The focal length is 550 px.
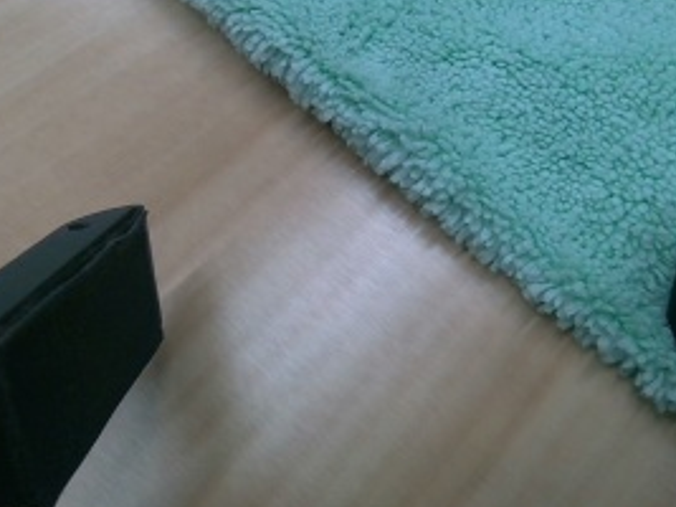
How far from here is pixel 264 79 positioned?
0.123 m

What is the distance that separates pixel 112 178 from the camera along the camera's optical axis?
11.8cm

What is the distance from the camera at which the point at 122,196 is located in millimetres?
116

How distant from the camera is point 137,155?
0.391 feet

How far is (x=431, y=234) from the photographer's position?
0.103 m

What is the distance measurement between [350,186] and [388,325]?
2.9 centimetres

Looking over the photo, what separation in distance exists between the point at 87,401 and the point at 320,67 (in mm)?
67

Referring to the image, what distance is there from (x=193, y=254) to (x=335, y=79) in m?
0.043

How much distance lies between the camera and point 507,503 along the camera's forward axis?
89 millimetres

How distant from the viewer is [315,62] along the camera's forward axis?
0.102 m

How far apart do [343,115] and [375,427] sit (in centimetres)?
5.5

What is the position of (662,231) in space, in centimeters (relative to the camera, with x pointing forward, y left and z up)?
(8.7, -5.4, 0.4)

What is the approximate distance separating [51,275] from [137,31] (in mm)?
84

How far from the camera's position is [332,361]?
100mm

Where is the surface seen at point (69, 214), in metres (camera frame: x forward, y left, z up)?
(0.116, 0.054, 0.008)

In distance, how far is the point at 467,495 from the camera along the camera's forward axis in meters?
0.090

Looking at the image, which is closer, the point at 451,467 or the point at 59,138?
the point at 451,467

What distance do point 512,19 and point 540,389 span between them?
0.231 feet

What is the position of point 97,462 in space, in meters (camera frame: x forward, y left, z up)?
(0.098, 0.041, -0.036)

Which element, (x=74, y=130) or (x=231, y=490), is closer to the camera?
(x=231, y=490)

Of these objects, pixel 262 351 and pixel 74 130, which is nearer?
pixel 262 351
